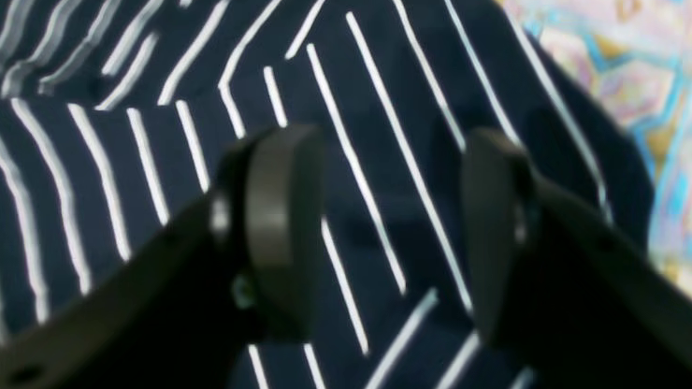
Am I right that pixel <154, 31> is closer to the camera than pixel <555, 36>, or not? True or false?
False.

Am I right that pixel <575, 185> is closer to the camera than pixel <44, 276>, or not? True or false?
True.

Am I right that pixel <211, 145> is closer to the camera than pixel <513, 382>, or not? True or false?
False.

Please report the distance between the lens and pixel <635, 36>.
~0.242 m.

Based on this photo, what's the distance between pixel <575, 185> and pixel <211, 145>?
~0.188 m.

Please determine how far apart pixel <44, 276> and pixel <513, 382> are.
~0.253 m.

